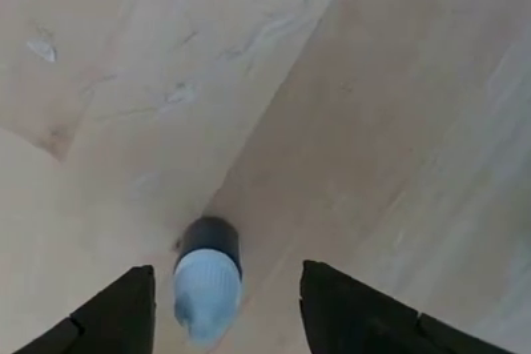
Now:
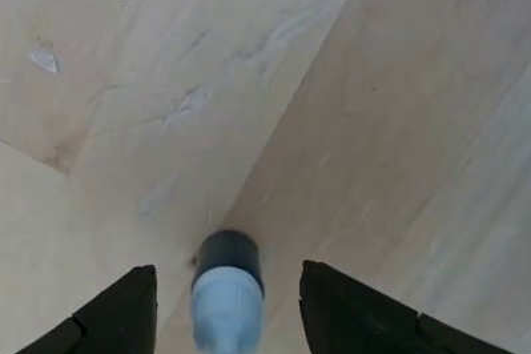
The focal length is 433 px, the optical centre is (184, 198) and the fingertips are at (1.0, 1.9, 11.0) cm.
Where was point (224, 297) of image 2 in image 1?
[204, 276]
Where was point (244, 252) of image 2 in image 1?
[224, 237]
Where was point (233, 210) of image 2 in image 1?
[215, 199]
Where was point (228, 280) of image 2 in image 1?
[208, 261]
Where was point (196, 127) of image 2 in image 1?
[184, 119]
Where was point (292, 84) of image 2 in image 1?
[274, 82]
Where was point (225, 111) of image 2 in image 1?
[212, 105]
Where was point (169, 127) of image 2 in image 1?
[159, 118]
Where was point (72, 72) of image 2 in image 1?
[68, 62]
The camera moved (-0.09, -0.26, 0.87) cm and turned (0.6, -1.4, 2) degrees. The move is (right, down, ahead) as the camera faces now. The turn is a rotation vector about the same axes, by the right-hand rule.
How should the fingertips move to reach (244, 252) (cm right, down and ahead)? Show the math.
In image 1: (224, 237)
Lens distortion: small
Corrected for the turn = (224, 237) rotated by (-0.6, 1.4, -2) degrees = (236, 240)
Disparity in y = 240 - 252 = -12 px
Pixels from centre = 240 - 198 = 42 px
Depth = (focal length · move down - pixels from centre · move ahead) / disparity = (433 · (-0.26) - 42 · 0.87) / (-12) = (-112.58 - 36.54) / (-12) = -149.12 / (-12) = 12.4 cm
Right of the camera = (x - centre x) · depth / focal length = (244 - 184) · 12.4 / 433 = 1.7 cm
Down from the camera = (y - centre y) · depth / focal length = (252 - 198) · 12.4 / 433 = 1.5 cm
Offset = (right, down, depth) - fingertips = (1.7, 1.5, 12.4) - (1.0, 1.9, 11.0) = (0.7, -0.4, 1.4) cm
Between the fingers? no
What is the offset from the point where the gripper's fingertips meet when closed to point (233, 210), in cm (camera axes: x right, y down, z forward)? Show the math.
In image 1: (215, 199)
Lens distortion: small
Corrected for the turn = (215, 199) rotated by (-0.6, 1.4, -2) degrees = (226, 202)
Disparity in y = 202 - 210 = -8 px, too small to triangulate
Depth ≈ 13.2 cm
Right of the camera = (x - centre x) · depth / focal length = (233 - 184) · 13.2 / 433 = 1.5 cm
Down from the camera = (y - centre y) · depth / focal length = (210 - 198) · 13.2 / 433 = 0.4 cm
Offset = (right, down, depth) - fingertips = (1.5, 0.4, 13.2) - (1.0, 1.9, 11.0) = (0.5, -1.5, 2.2) cm
Between the fingers? no
